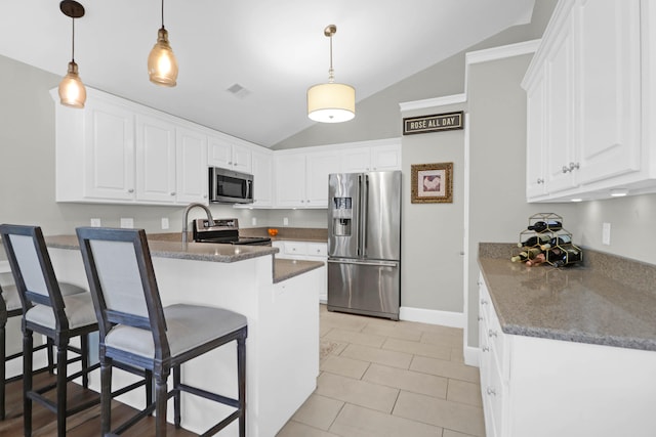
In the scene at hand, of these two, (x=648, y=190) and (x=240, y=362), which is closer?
(x=648, y=190)

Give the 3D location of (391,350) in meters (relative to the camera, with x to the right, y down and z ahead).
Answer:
(0.59, 1.25, 2.95)

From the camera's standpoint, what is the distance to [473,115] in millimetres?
2525

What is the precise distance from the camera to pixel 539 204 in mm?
2320

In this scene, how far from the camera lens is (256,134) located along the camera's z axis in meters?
4.67

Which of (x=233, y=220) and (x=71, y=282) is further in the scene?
(x=233, y=220)

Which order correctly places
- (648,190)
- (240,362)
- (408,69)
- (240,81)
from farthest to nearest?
(408,69) → (240,81) → (240,362) → (648,190)

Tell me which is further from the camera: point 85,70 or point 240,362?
point 85,70

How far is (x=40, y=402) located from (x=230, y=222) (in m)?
2.71

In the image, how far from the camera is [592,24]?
1.14m

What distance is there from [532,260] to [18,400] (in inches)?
139

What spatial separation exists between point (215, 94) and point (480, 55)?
269 centimetres

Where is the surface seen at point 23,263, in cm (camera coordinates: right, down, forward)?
(-165, 24, 169)

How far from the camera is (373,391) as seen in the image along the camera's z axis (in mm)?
2266

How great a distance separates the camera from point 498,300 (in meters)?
1.22

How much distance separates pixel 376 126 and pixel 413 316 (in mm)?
2690

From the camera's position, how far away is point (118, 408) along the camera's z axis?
201 centimetres

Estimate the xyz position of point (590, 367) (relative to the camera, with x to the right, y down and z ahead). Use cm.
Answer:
(75, 43, 89)

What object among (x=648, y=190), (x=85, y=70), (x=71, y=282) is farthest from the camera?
(x=85, y=70)

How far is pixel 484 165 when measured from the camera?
2.49m

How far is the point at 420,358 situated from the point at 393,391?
62 centimetres

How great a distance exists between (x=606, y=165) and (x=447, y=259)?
8.71 ft

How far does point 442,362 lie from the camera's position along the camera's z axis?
270 centimetres
